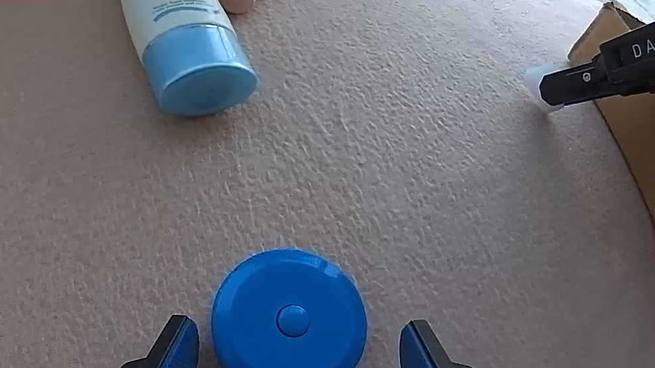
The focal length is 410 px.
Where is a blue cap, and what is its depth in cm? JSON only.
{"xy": [288, 313], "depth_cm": 12.6}
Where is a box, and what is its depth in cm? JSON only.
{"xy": [643, 138], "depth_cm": 20.8}
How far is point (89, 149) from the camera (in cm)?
15.4
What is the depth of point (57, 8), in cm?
19.2
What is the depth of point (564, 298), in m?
0.165
